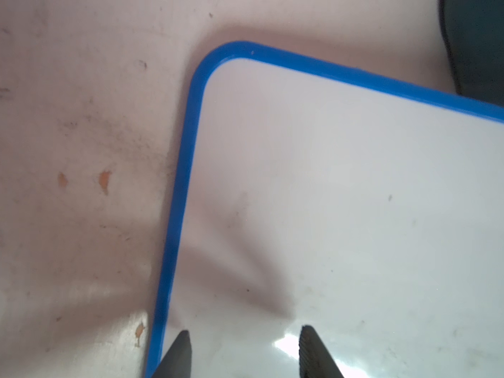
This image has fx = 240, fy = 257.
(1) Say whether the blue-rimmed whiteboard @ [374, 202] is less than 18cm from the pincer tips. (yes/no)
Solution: yes
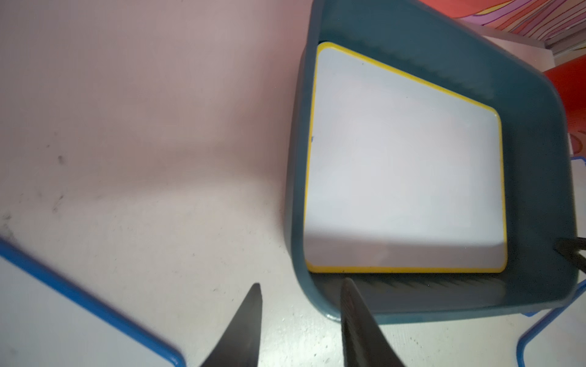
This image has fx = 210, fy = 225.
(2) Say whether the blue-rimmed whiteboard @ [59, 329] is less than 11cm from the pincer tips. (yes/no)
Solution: no
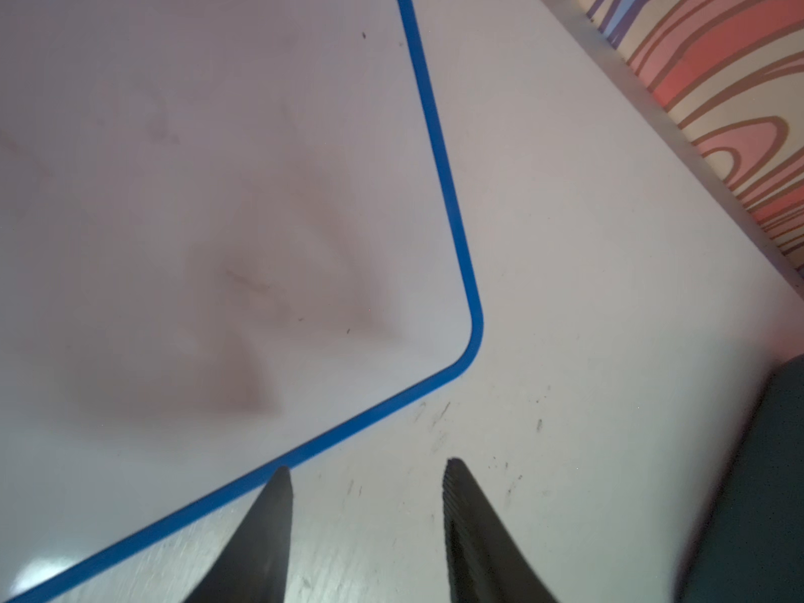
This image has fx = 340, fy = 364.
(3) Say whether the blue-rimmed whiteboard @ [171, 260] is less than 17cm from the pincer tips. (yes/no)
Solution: yes
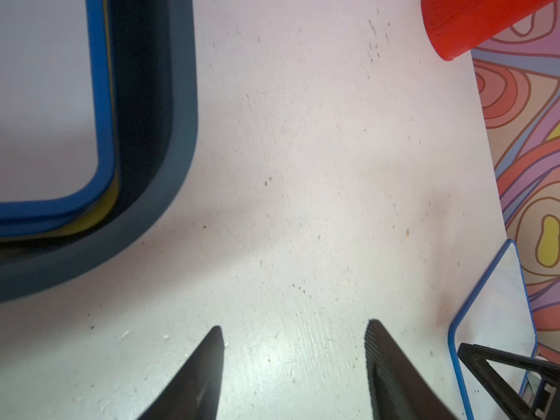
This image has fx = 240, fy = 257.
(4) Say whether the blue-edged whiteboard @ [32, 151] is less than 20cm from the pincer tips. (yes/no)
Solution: yes
